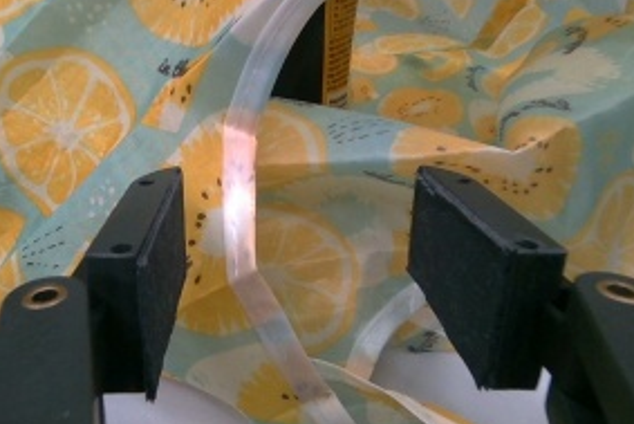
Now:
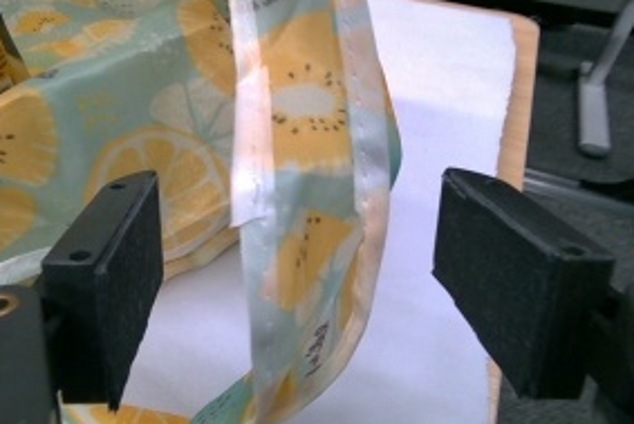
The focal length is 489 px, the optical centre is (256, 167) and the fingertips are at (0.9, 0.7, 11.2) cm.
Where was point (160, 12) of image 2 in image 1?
[630, 46]
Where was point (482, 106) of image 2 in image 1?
out of view
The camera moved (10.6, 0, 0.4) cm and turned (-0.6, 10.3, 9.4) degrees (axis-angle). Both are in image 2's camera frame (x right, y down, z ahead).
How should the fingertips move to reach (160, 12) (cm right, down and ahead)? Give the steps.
Same point in image 1: (630, 46)
Lens distortion: small
Without the rotation = (630, 46) rotated by (0.6, -10.3, -9.4) degrees = (486, 7)
Parallax in x = 486 − 160 = 326 px
Pixels from centre = 486 − 256 = 230 px
Depth = (focal length × move right − pixels from centre × move ahead) / parallax = (489 × 10.6 − 230 × 0.4) / 326 = (5183.4 − 92) / 326 = 5091.4 / 326 = 15.6 cm
Right of the camera = (x − centre x) × depth / focal length = (160 − 256) × 15.6 / 489 = -3.1 cm
Down from the camera = (y − centre y) × depth / focal length = (12 − 167) × 15.6 / 489 = -4.9 cm
From the fingertips = (right, down, depth) − fingertips = (-3.1, -4.9, 15.6) − (0.9, 0.7, 11.2) = (-4.0, -5.6, 4.4) cm
Between the fingers? no
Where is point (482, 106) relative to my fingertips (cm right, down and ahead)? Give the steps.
Same point in image 1: out of view, so can't triangulate
Depth ≈ 28.5 cm
Right of the camera = (x − centre x) × depth / focal length = (482 − 256) × 28.5 / 489 = 13.2 cm
Down from the camera = (y − centre y) × depth / focal length = (106 − 167) × 28.5 / 489 = -3.6 cm
From the fingertips = (right, down, depth) − fingertips = (13.2, -3.6, 28.5) − (0.9, 0.7, 11.2) = (12.3, -4.3, 17.3) cm
Between the fingers? no
